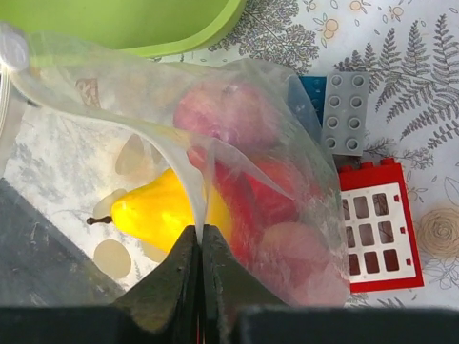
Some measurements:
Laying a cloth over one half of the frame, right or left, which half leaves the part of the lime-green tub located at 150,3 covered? left
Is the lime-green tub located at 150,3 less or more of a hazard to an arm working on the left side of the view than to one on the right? more
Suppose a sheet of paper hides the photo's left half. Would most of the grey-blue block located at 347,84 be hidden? no
